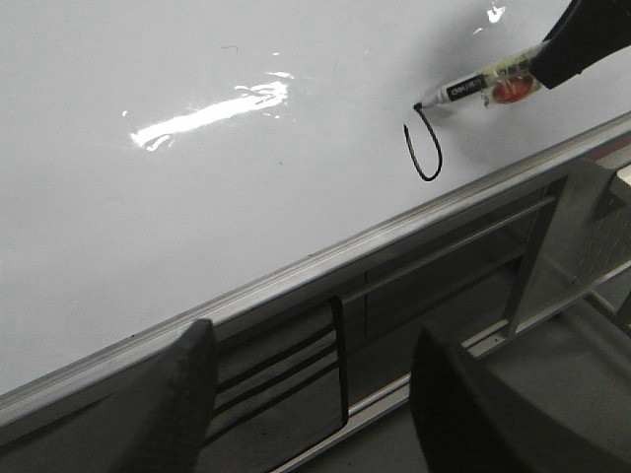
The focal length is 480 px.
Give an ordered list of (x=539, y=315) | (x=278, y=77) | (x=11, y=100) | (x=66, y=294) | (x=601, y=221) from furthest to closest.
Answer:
(x=539, y=315), (x=601, y=221), (x=278, y=77), (x=66, y=294), (x=11, y=100)

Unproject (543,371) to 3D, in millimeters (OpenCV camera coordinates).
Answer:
(545, 370, 1176)

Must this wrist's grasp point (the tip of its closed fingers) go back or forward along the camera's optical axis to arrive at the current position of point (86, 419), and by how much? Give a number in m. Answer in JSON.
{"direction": "back", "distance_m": 0.045}

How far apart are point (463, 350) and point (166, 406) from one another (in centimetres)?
5.7

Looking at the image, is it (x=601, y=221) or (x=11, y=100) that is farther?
(x=601, y=221)

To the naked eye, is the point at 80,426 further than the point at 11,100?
No

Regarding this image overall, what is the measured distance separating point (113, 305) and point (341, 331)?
25.3 cm

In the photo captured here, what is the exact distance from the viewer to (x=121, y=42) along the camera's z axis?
30.7 cm

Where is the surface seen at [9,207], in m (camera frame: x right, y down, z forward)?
(-0.184, -0.006, 0.295)

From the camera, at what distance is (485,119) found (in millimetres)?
414

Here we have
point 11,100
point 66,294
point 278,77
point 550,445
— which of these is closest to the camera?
point 550,445

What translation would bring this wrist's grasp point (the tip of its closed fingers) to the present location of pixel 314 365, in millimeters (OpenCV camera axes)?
(-2, 125, 403)

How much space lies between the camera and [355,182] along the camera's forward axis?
378 millimetres

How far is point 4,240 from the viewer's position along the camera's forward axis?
296mm

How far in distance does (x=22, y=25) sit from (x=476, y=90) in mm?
297

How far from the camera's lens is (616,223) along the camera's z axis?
72.9cm

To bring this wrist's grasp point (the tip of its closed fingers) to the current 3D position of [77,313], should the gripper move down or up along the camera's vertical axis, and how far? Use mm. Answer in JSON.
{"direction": "down", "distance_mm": 29}

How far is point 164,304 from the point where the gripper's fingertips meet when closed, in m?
0.243

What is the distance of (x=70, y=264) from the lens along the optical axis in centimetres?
31.0

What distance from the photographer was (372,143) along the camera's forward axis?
37.9 cm

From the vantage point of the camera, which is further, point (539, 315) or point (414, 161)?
point (539, 315)

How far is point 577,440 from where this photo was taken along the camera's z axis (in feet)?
0.228

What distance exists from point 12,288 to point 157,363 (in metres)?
0.264

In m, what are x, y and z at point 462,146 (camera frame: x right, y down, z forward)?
(0.124, -0.059, 0.410)

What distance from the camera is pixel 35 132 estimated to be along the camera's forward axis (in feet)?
0.972

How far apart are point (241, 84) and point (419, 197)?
17.0 cm
